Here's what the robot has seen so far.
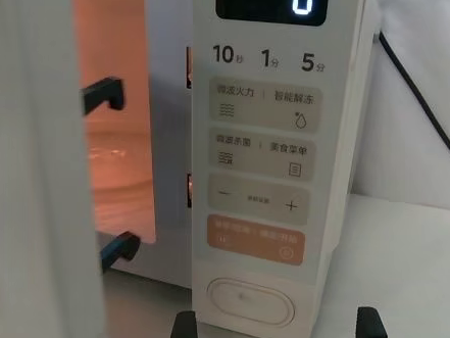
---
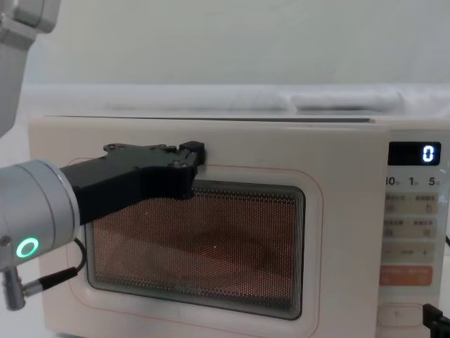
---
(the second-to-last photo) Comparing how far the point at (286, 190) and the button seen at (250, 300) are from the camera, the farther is the button seen at (250, 300).
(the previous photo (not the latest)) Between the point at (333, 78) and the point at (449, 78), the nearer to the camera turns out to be the point at (333, 78).
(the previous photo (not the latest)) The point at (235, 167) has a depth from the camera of 9 inches.
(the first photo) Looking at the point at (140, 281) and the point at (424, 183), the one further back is the point at (424, 183).
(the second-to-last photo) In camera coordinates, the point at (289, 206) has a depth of 8 inches.
